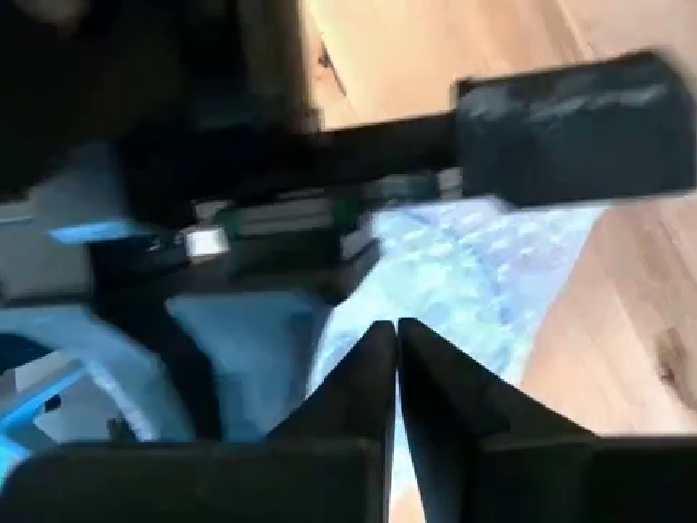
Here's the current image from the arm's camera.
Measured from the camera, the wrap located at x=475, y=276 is 26 centimeters away.
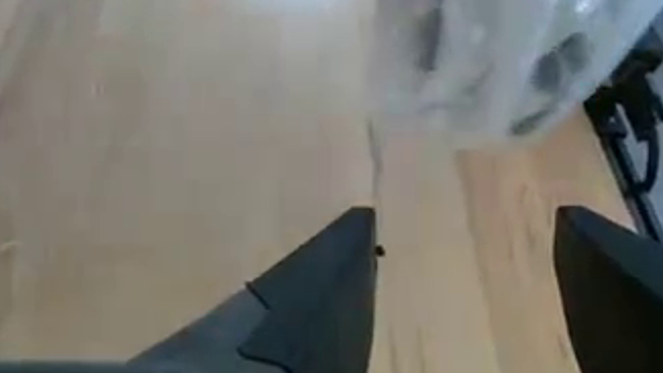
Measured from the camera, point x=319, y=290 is 8 centimeters away.
